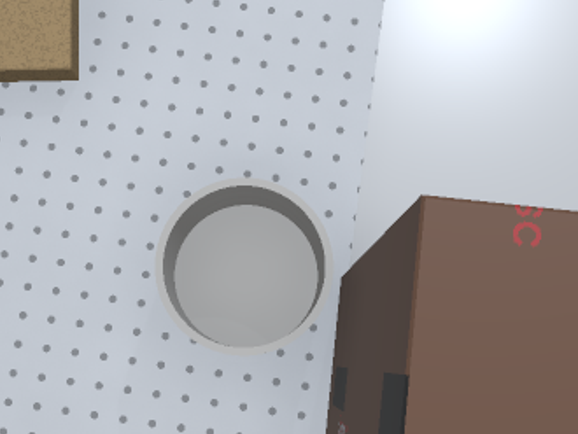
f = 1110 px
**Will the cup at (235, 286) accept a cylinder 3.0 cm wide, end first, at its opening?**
yes

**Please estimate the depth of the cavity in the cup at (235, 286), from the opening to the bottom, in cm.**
5.4

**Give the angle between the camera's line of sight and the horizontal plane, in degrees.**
83

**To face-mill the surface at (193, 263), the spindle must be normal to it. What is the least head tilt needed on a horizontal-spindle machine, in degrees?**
90

